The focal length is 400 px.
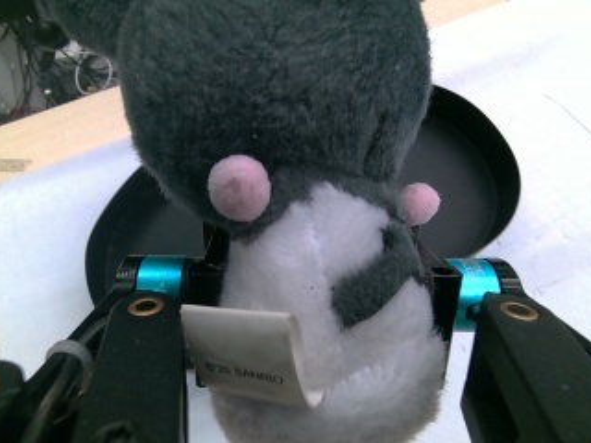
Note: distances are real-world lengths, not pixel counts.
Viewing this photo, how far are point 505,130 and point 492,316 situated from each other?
12.09 inches

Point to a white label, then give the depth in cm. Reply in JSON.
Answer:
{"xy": [250, 355], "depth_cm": 7.0}

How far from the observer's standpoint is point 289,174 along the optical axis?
7.2 cm

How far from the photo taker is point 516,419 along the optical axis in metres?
0.06

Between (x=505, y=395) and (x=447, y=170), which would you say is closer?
(x=505, y=395)

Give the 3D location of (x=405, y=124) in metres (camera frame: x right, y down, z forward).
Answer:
(0.020, -0.018, 0.076)

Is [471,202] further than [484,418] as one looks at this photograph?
Yes

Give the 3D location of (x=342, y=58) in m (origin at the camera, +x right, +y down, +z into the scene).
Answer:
(0.007, -0.026, 0.065)

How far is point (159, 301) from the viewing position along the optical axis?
7.3cm

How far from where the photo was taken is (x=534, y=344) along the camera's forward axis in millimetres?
67

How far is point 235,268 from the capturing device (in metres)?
0.08

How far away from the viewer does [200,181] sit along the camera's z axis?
0.239ft

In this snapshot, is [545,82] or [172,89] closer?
[172,89]

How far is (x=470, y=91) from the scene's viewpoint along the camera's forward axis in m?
0.35

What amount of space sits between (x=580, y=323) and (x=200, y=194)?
28.5 cm

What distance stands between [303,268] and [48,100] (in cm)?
143.4

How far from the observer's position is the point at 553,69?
1.207ft

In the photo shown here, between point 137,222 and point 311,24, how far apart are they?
0.24 metres
